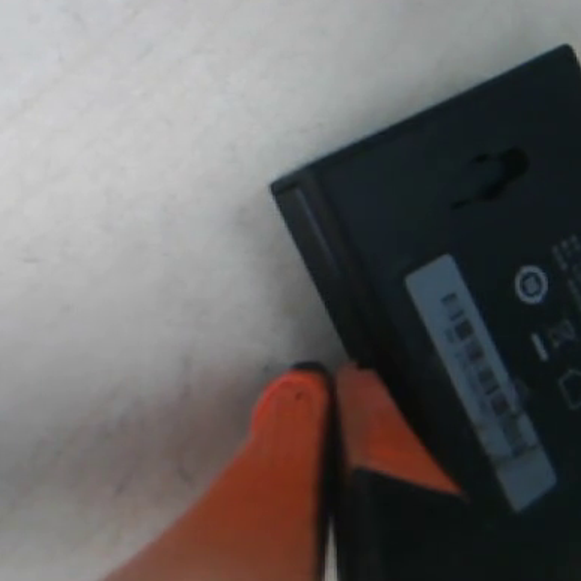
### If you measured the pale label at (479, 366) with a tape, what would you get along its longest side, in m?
Probably 0.039 m.

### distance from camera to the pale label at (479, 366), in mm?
Approximately 108 mm.

